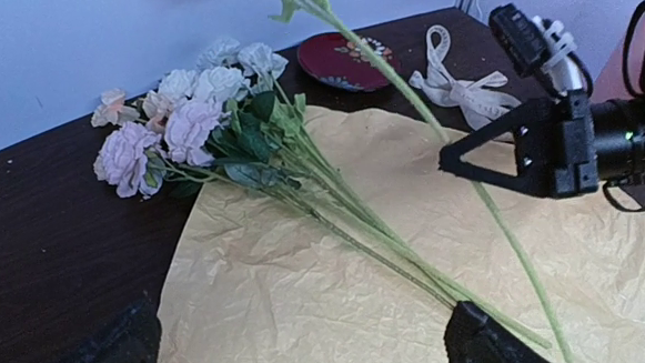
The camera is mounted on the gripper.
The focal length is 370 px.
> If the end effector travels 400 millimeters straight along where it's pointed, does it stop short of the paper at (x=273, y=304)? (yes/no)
No
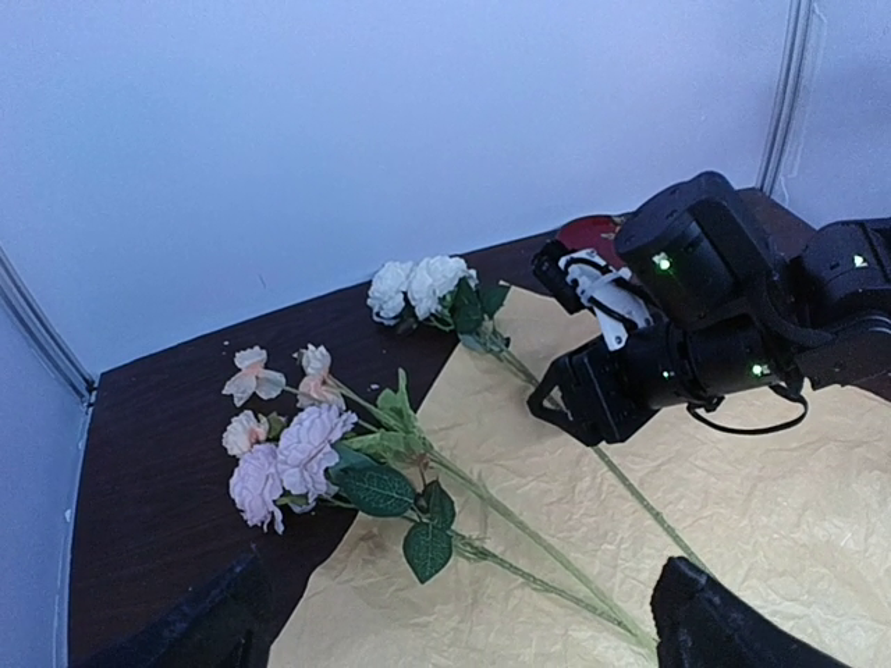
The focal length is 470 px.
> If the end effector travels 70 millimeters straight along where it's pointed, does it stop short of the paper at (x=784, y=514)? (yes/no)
Yes
